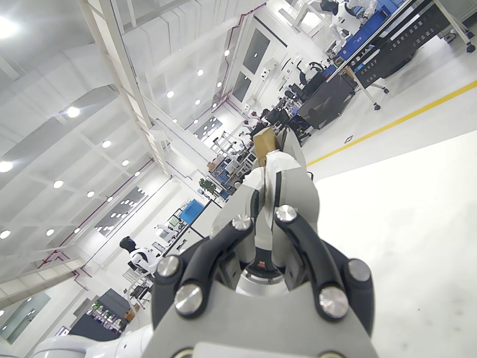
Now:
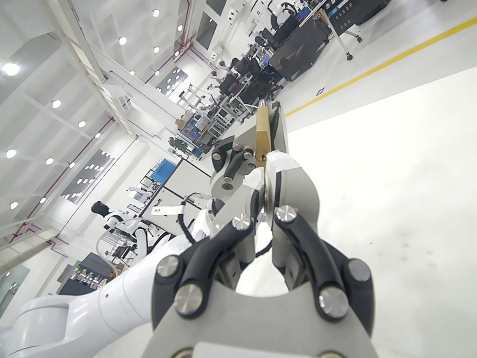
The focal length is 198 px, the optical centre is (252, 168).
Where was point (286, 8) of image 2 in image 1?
[313, 67]
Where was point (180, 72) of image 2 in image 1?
[216, 121]
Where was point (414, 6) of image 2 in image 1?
[440, 59]
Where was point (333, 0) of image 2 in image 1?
[358, 58]
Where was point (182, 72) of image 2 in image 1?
[218, 120]
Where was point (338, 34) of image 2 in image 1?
[364, 87]
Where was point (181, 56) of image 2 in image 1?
[218, 108]
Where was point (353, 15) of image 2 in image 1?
[378, 69]
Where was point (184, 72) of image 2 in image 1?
[219, 121]
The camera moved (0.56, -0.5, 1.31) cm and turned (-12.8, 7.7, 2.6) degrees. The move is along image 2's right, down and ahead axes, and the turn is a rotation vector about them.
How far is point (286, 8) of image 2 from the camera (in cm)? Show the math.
Match in image 1: (313, 67)
Lens distortion: too large to triangulate
Estimated depth ≈ 332.3 cm
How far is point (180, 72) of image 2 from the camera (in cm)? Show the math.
Match in image 1: (216, 121)
Lens distortion: small
Corrected for the turn = (216, 121) rotated by (12.8, -7.7, -2.6) degrees = (180, 71)
Disparity in y = 71 - 72 = -1 px, too small to triangulate
Estimated depth ≈ 585.8 cm
